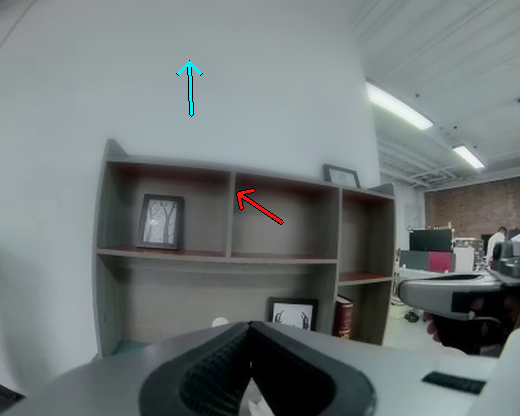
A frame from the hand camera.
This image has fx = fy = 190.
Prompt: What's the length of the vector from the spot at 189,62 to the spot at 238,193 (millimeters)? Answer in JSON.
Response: {"result_mm": 526}

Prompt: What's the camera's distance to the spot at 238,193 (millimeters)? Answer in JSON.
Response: {"result_mm": 587}

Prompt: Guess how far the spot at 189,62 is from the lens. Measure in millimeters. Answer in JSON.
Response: {"result_mm": 596}

